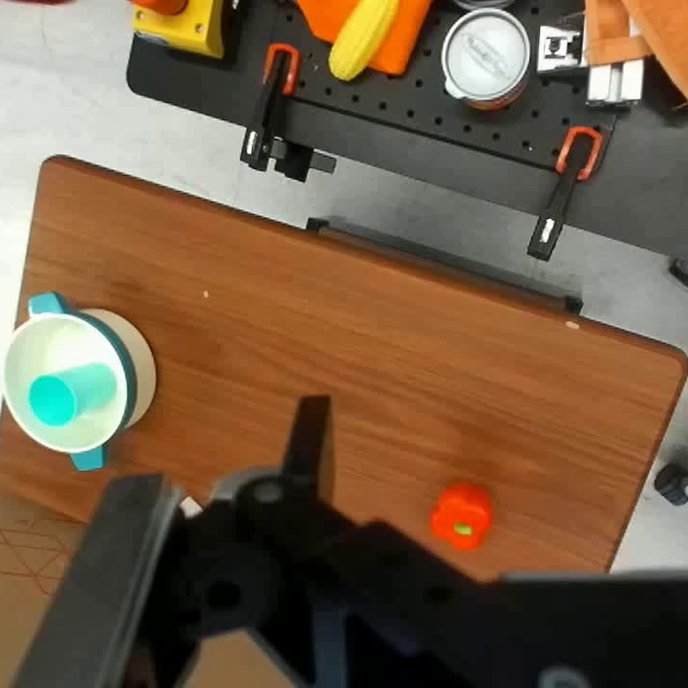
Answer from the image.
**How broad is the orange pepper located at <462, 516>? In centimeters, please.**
About 5.0 centimeters

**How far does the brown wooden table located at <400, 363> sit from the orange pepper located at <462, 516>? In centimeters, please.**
About 13.8 centimeters

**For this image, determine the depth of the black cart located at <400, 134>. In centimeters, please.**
About 61.3 centimeters

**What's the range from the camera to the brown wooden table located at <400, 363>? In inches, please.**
About 23.8 inches

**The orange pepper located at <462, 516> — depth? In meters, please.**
About 0.571 meters

